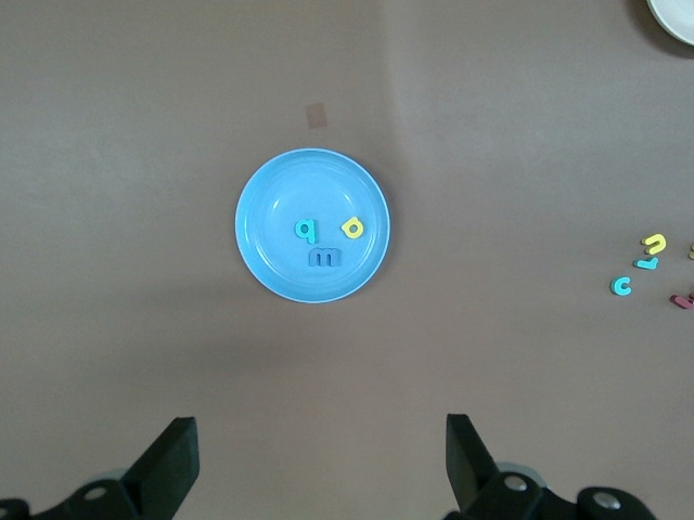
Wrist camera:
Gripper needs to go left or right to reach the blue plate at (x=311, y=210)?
left
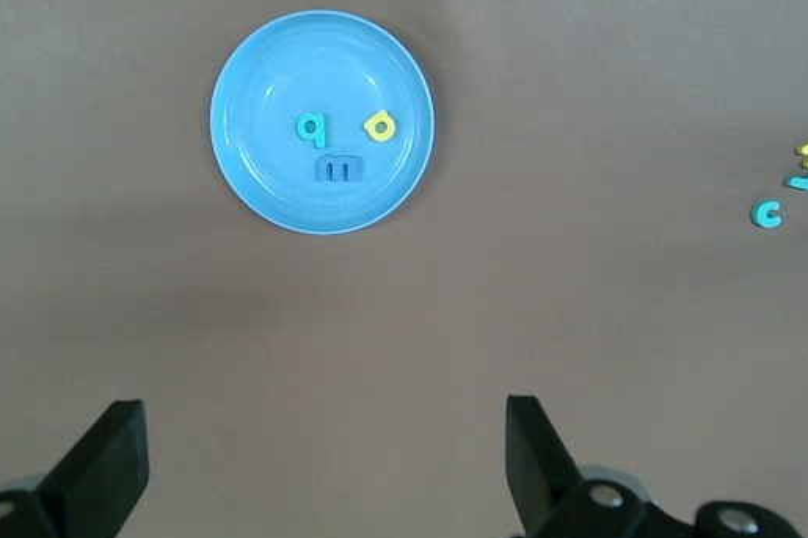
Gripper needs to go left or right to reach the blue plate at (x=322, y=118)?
left
